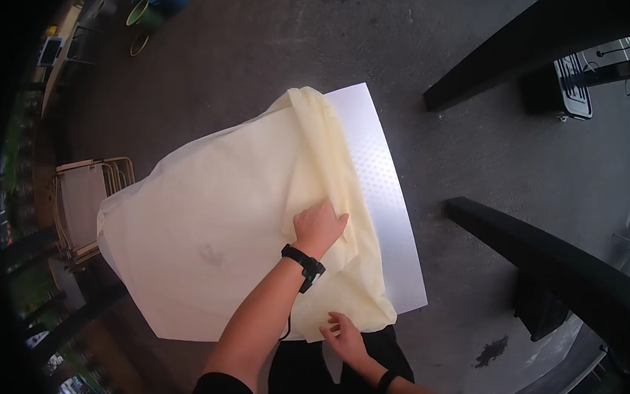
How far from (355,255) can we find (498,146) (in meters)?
1.070

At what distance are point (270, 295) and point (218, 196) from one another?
0.320m

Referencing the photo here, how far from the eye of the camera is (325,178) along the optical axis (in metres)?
0.487

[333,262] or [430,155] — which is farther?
[430,155]

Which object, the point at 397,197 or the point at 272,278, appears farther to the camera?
the point at 397,197

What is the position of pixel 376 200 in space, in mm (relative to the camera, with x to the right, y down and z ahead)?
(139, 7, 506)

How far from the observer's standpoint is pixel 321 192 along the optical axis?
494 mm

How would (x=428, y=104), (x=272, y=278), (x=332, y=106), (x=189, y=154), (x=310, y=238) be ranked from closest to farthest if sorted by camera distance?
(x=272, y=278) → (x=310, y=238) → (x=332, y=106) → (x=189, y=154) → (x=428, y=104)

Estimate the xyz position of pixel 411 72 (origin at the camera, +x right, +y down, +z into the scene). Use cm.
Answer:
(44.9, -62.2, 92.2)

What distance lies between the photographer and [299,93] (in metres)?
0.471

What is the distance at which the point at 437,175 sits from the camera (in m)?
0.995

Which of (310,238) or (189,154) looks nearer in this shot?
(310,238)

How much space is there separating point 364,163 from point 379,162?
0.034 metres

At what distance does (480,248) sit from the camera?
3.340 ft

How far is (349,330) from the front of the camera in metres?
0.431

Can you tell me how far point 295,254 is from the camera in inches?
14.81

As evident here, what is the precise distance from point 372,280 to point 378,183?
0.231m

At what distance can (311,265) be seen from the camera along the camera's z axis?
0.374 meters

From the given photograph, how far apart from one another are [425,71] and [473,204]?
2.263 ft

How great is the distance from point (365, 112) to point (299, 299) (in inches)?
18.71

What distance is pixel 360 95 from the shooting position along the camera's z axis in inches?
18.30

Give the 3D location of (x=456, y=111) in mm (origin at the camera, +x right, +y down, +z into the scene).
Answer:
(697, -441, 926)

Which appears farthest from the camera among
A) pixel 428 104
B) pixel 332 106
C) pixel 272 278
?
pixel 428 104
